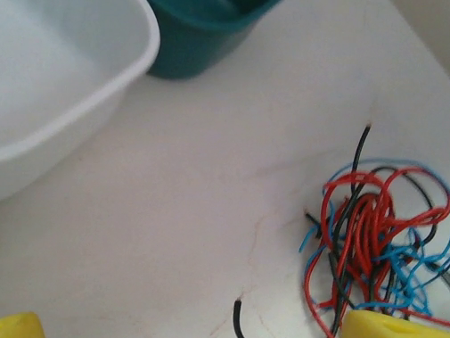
1. For someone facing the lens head-on, which arm, right or left, would have to reach across their body to touch the ribbed white plastic tub at <16, 70>?
Left
2. In a list sorted by decreasing x-coordinate, would an object exactly at the image centre come before or after the ribbed white plastic tub at <16, 70>?
Before
